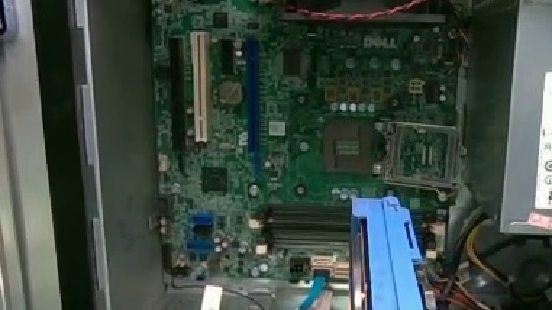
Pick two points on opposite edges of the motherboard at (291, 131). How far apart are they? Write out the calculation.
Physical span ≈ 24.3 cm
Opposite edges: (156, 134), (456, 128)
Span in pixels = √((456 - 156)² + (134 - 128)²) = 300 px
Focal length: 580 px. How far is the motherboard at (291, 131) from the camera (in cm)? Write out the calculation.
Distance = focal length · physical span / span in pixels = 580 · 24.3 / 300 = 47.0 cm
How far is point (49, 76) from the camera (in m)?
0.307
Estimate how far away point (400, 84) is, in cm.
45.7
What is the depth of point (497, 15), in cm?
35.8
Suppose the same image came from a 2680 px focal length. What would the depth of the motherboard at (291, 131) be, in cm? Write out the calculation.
Distance = focal length · physical span / span in pixels = 2680 · 24.3 / 300 = 217.1 cm
